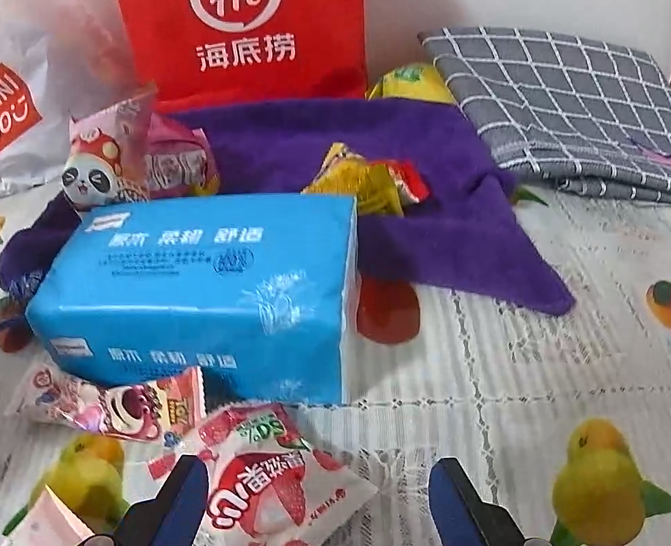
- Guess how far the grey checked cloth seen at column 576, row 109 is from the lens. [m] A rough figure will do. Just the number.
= 0.37
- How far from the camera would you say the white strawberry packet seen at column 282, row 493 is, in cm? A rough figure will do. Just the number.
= 14
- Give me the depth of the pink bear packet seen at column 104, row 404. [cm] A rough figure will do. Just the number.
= 16
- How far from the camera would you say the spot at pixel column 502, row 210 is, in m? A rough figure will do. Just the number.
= 0.24
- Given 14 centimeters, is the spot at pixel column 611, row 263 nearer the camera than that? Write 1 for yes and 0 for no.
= 0
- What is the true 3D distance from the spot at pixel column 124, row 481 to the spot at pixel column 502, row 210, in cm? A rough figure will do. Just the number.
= 25
